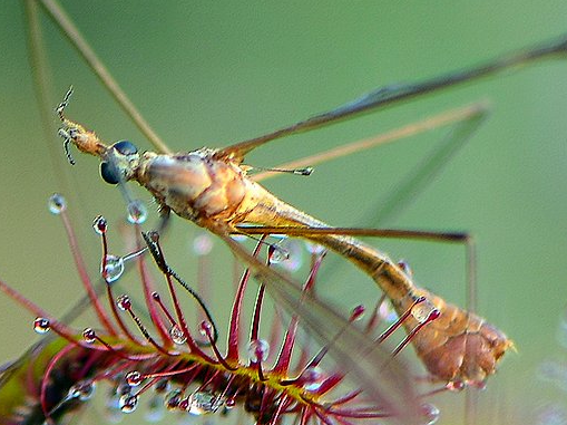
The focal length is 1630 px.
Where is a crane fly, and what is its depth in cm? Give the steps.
Location: (266, 212)
Opposite edges: (37, 66), (511, 345)
Apparent span = √((511 − 37)² + (345 − 66)²) = 550 px
Actual span ≈ 1.4 cm
Distance from the camera = focal length × actual span ÷ apparent span = 1630 × 1.4 ÷ 550 = 4.1 cm
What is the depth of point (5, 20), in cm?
6.2
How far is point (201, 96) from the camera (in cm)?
6.3
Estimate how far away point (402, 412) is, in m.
0.032
